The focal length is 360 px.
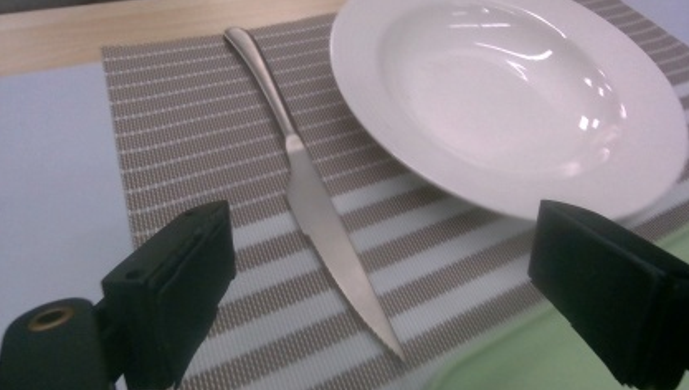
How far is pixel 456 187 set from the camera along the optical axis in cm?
16.1

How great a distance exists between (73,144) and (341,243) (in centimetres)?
14.9

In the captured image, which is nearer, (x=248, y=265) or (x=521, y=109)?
(x=248, y=265)

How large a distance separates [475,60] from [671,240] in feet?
0.521

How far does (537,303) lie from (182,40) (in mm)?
262

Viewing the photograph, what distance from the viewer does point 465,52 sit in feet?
0.830

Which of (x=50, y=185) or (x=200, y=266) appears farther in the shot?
(x=50, y=185)

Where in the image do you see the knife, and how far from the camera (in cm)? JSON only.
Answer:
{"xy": [321, 202], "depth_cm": 18.5}

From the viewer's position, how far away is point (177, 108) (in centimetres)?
20.7

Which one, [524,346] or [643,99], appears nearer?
[524,346]

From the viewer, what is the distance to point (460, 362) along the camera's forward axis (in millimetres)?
147

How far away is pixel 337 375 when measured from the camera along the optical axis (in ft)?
0.476

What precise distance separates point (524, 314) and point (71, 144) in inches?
9.48

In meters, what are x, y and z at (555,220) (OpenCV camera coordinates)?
(0.050, 0.006, 0.084)

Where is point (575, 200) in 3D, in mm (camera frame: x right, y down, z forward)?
(111, 3, 171)

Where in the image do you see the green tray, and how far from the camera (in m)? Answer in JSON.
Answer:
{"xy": [531, 369], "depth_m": 0.152}

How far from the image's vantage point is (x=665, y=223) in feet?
0.675

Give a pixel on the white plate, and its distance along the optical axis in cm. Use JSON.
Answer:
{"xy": [509, 96], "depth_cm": 23.8}

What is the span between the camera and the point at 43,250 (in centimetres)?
15.5

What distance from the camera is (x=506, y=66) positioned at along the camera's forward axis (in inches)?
9.98
